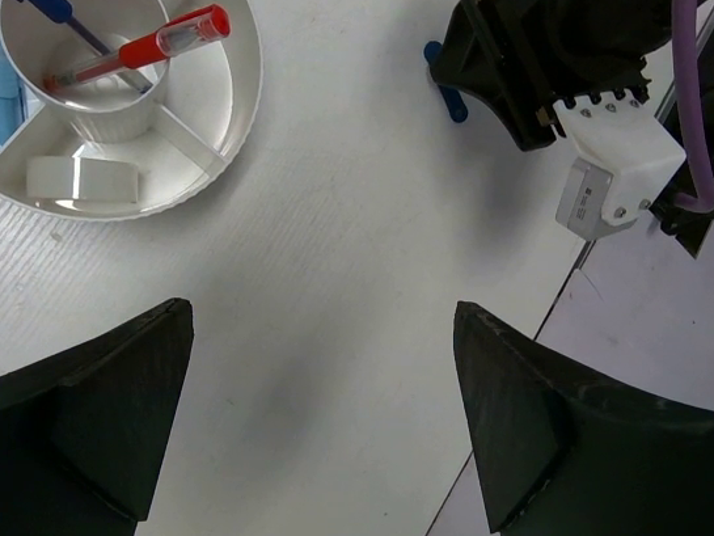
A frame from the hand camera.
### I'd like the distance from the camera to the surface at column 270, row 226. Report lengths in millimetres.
348

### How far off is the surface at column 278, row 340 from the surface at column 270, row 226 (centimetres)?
8.0

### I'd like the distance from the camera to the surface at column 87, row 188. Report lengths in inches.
9.4

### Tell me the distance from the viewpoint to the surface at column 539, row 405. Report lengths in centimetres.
8.6

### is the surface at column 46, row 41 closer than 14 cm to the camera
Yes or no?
no

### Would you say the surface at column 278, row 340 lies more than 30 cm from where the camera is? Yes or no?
yes

